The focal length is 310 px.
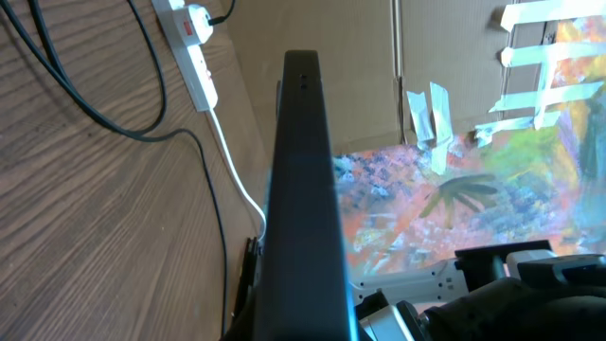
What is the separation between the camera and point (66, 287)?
21.5cm

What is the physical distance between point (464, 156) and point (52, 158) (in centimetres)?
111.1

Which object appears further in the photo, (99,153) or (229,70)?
(229,70)

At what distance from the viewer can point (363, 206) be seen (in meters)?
1.157

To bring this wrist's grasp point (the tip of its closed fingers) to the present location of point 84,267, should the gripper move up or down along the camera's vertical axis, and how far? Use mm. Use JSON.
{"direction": "down", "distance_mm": 40}

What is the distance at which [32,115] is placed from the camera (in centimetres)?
21.3

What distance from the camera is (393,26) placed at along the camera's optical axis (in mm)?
826

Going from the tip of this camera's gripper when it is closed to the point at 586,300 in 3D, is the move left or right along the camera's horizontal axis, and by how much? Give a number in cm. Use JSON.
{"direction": "right", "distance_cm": 15.2}

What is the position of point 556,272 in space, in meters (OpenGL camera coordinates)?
(0.185, -0.074, -0.223)

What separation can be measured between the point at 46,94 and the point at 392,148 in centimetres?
94.0

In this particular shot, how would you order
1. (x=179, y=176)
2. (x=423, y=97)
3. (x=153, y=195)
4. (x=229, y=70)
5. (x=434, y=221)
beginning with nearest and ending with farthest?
1. (x=153, y=195)
2. (x=179, y=176)
3. (x=229, y=70)
4. (x=423, y=97)
5. (x=434, y=221)

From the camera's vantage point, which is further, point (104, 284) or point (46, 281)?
point (104, 284)

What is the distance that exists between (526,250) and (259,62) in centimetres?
74.1

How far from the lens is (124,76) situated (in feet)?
1.066

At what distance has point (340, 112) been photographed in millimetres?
947

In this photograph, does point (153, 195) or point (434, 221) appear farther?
point (434, 221)

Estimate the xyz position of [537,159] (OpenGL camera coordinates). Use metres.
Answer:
(0.824, 0.040, -1.075)

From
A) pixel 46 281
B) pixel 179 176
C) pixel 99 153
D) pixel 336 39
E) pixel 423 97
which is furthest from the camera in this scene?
pixel 423 97

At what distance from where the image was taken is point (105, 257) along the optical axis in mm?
255

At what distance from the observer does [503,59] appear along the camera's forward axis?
885mm

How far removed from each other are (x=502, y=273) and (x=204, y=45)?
0.631 m

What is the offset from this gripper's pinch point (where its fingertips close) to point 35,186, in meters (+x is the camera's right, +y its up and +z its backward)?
(-0.180, 0.023, -0.110)

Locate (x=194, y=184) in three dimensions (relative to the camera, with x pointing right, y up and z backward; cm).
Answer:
(-15.9, -1.9, -44.8)

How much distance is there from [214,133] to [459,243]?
44.51 inches

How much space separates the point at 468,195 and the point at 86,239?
1194 millimetres

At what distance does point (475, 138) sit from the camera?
3.349 feet

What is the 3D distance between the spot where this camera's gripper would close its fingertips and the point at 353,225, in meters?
1.141
